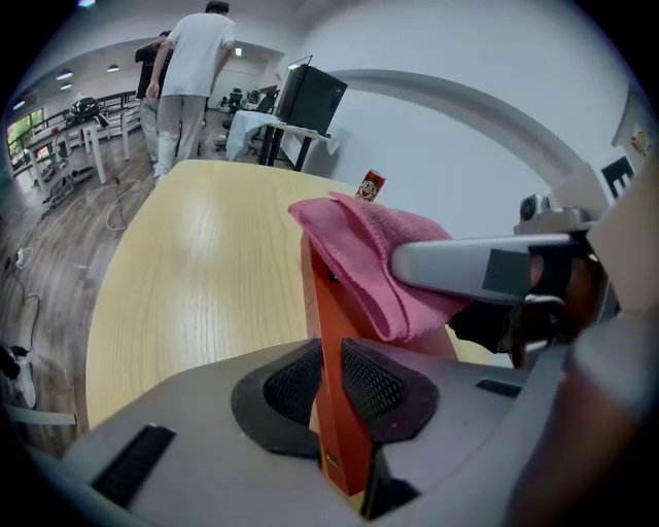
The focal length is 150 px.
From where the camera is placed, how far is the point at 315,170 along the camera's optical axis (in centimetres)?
173.1

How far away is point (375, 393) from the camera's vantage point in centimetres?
6.5

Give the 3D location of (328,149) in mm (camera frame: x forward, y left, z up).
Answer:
(1232, 14, 1034)

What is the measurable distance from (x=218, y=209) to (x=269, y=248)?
0.348 ft

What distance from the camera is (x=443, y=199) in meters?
0.768

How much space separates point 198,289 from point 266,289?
6.7cm

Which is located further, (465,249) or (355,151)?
(355,151)

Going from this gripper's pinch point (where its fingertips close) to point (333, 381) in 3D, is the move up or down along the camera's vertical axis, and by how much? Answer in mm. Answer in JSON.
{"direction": "down", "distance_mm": 39}

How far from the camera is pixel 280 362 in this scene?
7.4 cm

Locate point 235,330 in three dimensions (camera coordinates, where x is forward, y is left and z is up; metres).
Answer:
(0.115, 0.082, -0.058)

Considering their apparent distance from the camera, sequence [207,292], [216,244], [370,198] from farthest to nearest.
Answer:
[370,198], [216,244], [207,292]

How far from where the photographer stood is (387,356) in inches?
2.88

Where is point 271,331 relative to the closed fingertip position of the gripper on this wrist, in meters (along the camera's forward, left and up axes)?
(0.018, 0.061, -0.008)

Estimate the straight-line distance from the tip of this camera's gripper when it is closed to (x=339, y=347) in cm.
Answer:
1.5

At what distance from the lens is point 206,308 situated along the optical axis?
0.115m

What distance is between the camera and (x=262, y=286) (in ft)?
0.498

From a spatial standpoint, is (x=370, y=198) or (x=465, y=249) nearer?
(x=465, y=249)

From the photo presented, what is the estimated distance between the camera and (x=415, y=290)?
8.5 cm

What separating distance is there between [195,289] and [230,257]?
0.167ft

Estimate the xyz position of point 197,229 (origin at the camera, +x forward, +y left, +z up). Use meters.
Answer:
(0.158, 0.168, 0.043)

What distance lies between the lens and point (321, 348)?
0.110 metres

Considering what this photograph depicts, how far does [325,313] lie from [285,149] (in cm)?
323.9

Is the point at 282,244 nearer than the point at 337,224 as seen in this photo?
No

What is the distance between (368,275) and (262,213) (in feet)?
0.651

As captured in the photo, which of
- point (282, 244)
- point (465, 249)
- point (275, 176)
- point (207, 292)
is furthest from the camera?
point (275, 176)

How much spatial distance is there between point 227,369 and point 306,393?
0.054 metres

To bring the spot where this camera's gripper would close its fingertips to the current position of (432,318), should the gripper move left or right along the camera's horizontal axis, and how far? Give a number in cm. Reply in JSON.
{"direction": "right", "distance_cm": 5.1}
